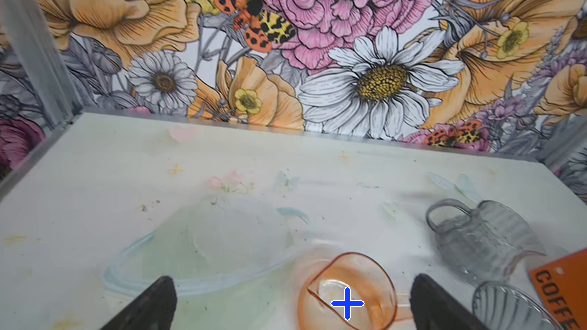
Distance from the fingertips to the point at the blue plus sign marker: 10.6 in.
